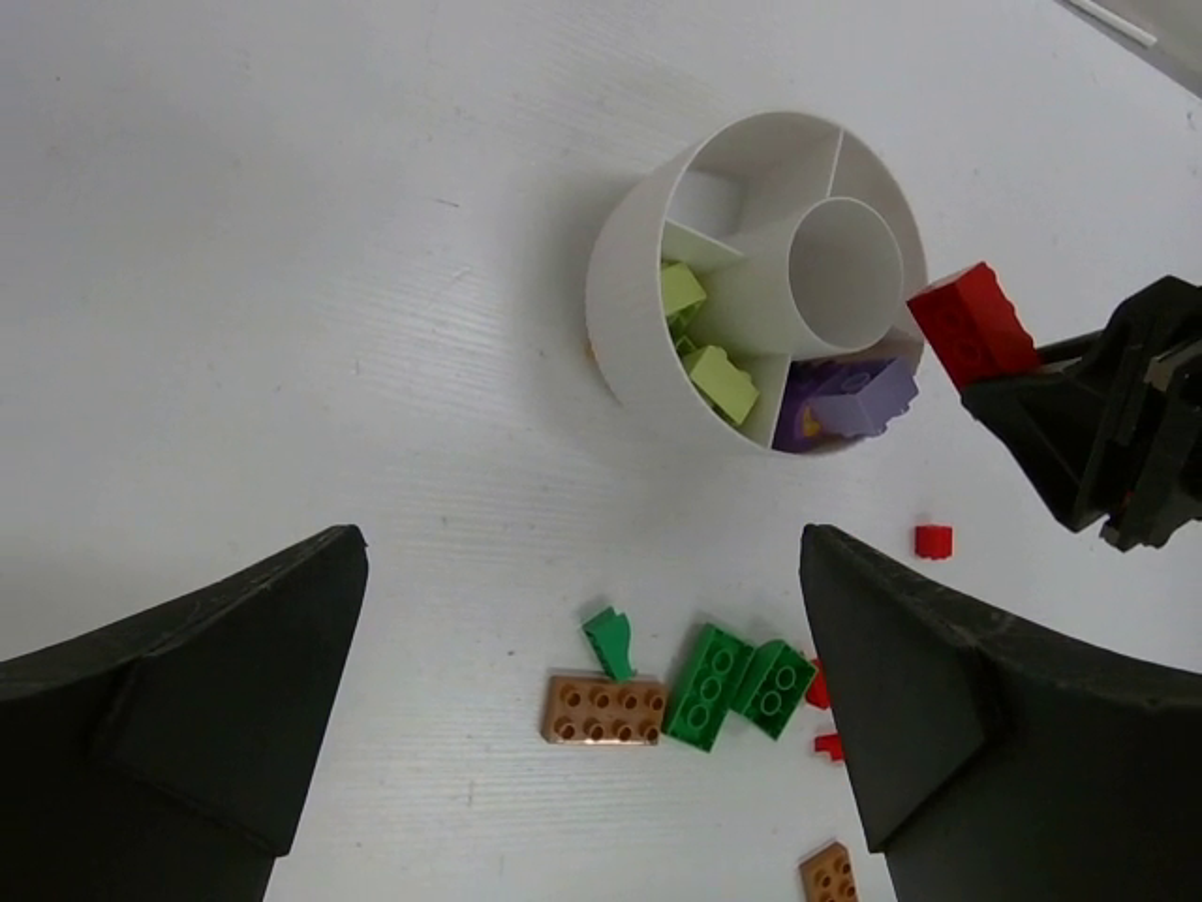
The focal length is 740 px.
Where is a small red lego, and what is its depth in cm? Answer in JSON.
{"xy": [966, 318], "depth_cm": 30.0}
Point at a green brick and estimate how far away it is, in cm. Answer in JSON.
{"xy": [778, 677], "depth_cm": 40.5}
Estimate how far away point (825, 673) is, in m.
0.135
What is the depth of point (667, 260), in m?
0.316
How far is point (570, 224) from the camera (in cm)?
36.7
